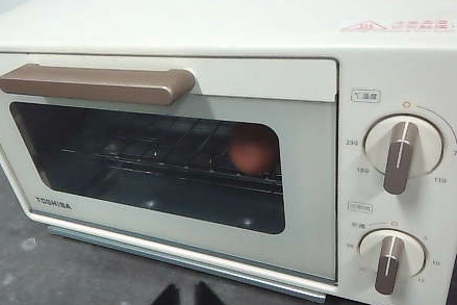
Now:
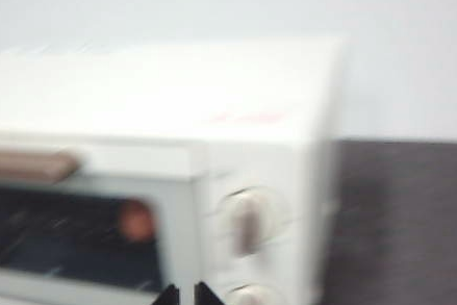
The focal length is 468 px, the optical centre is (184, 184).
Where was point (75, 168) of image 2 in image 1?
[189, 87]
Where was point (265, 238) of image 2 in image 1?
[417, 174]
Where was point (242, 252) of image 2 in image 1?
[385, 189]
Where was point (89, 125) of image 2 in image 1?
[204, 37]
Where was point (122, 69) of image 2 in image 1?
out of view
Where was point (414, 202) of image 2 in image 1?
out of view
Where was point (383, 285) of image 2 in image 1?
out of view
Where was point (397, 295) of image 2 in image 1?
out of view
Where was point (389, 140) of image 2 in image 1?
out of view
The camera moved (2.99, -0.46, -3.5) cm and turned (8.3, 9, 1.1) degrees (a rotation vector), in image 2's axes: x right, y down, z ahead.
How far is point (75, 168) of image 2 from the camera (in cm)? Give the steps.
Same point in image 1: (189, 87)
Lens distortion: small
With the camera's turn undone = (189, 87) rotated by (-8.3, -9, -1.1) degrees = (114, 156)
Shift in x = 114 - 75 = 39 px
Pixels from centre = 114 - 184 = -70 px
Depth = (focal length × move right - pixels from centre × move ahead) / shift = (468 × 2.99 - (-70) × (-3.5)) / 39 = (1399.32 - 245) / 39 = 1154.32 / 39 = 29.6 cm
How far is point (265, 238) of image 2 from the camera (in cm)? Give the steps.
Same point in image 1: (417, 174)
Lens distortion: small
With the camera's turn undone = (417, 174) rotated by (-8.3, -9, -1.1) degrees = (333, 237)
Shift in x = 333 - 265 = 68 px
Pixels from centre = 333 - 184 = 149 px
Depth = (focal length × move right - pixels from centre × move ahead) / shift = (468 × 2.99 - 149 × (-3.5)) / 68 = (1399.32 - (-521.5)) / 68 = 1920.82 / 68 = 28.2 cm
